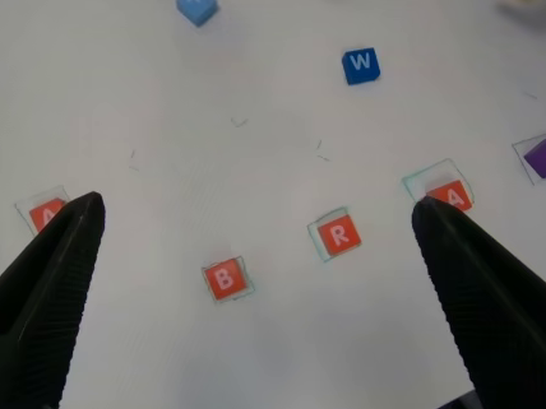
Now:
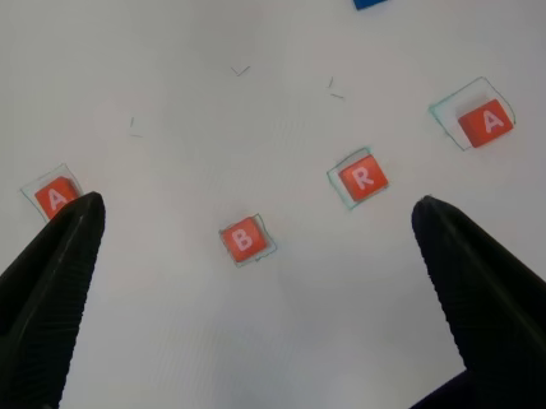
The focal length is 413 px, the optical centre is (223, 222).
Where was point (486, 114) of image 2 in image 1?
[450, 191]
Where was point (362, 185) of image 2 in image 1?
[338, 241]
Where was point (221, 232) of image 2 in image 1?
[204, 269]
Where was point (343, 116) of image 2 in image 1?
[327, 177]
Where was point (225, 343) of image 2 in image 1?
[195, 376]
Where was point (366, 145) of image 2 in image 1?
[345, 206]
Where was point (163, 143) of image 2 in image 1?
[160, 179]
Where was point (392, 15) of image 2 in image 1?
[378, 94]
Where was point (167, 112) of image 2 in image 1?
[167, 151]
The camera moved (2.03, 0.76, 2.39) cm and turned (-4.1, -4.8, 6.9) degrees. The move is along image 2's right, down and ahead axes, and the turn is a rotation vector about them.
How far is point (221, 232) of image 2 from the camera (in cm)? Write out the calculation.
In image 1: (204, 269)
Lens distortion: small
With the camera's turn undone = (204, 269) rotated by (4.1, 4.8, -6.9) degrees = (243, 239)
Shift in x = 243 - 221 = 22 px
Pixels from centre = 243 - 223 = 20 px
Depth = (focal length * move right - pixels from centre * move ahead) / shift = (413 * 2.03 - 20 * 2.39) / 22 = (838.39 - 47.8) / 22 = 790.59 / 22 = 35.9 cm
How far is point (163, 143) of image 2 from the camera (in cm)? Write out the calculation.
In image 1: (160, 179)
Lens distortion: small
With the camera's turn undone = (160, 179) rotated by (4.1, 4.8, -6.9) degrees = (188, 155)
Shift in x = 188 - 163 = 25 px
Pixels from centre = 188 - 223 = -35 px
Depth = (focal length * move right - pixels from centre * move ahead) / shift = (413 * 2.03 - (-35) * 2.39) / 25 = (838.39 - (-83.65)) / 25 = 922.04 / 25 = 36.9 cm
